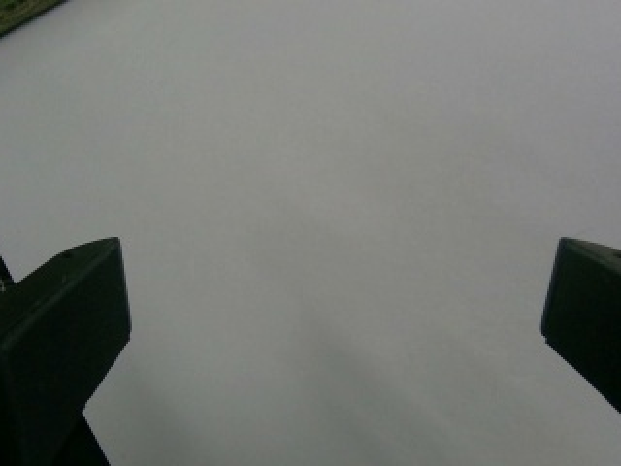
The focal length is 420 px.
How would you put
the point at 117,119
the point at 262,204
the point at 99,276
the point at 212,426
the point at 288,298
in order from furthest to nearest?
1. the point at 117,119
2. the point at 262,204
3. the point at 288,298
4. the point at 212,426
5. the point at 99,276

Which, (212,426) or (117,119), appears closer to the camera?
(212,426)

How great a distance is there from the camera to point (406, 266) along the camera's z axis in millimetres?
205

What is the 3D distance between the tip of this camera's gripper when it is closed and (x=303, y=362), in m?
0.094

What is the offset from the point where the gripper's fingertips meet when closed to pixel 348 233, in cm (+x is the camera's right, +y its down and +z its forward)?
(1.5, -0.6, 10.5)

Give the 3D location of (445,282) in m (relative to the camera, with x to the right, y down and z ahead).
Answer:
(0.063, 0.023, 0.199)

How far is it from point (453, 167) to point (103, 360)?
7.80 inches

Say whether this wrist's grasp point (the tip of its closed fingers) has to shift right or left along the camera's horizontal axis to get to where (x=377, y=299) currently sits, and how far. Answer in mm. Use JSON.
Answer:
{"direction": "right", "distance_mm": 27}

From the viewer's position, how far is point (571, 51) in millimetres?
255

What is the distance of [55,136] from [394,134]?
223 millimetres

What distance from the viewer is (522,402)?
172mm

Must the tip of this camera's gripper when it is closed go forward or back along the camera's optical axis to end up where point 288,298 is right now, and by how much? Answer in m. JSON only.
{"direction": "forward", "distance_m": 0.093}

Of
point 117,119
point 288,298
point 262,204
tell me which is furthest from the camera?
point 117,119

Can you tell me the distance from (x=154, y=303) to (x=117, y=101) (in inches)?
6.11

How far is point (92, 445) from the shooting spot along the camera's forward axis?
192mm

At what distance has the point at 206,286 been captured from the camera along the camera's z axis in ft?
0.703

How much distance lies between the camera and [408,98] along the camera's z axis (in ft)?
0.835

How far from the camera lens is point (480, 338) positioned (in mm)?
186

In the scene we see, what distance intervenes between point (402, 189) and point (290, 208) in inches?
2.39

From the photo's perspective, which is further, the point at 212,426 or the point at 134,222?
the point at 134,222

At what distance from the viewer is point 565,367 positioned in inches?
6.94

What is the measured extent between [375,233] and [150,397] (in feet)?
0.436

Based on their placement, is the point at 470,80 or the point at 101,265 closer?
the point at 101,265

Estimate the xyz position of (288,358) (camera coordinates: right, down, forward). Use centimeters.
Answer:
(-1.0, 5.7, 19.2)

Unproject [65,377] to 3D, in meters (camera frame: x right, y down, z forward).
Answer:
(-0.039, 0.023, 0.065)

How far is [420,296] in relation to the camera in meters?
0.198

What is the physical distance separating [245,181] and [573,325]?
0.609 feet
